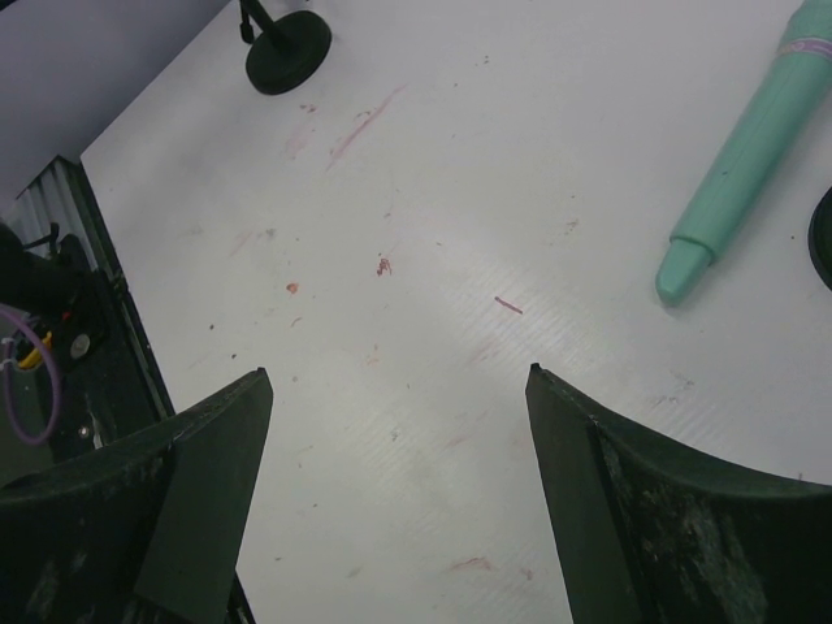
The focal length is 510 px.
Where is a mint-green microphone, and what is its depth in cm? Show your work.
Position in the image: (796, 85)
Opposite edges: (727, 140), (775, 167)
Apparent size = √((775 - 727)² + (167 - 140)²) = 55 px
Physical size ≈ 3.1 cm
Depth = focal length · physical size / apparent size = 510 · 3.1 / 55 = 28.7 cm
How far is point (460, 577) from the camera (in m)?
0.312
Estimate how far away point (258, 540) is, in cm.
38.2
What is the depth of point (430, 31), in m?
0.505
